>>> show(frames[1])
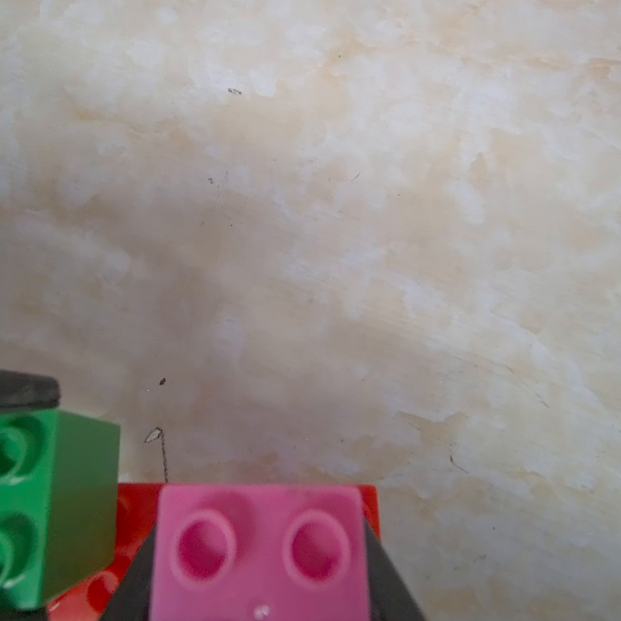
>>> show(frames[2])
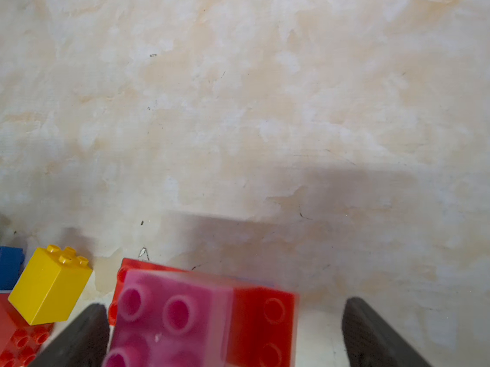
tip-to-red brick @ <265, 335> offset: 2 cm right, 3 cm down, 2 cm forward
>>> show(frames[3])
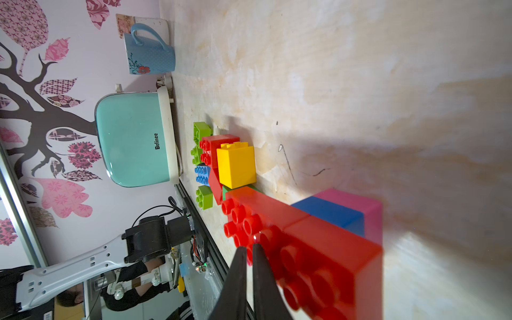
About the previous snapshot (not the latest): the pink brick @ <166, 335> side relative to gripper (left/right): left
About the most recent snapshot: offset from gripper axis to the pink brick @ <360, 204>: 6 cm right, 2 cm up
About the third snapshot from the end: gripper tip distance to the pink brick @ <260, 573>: 3 cm
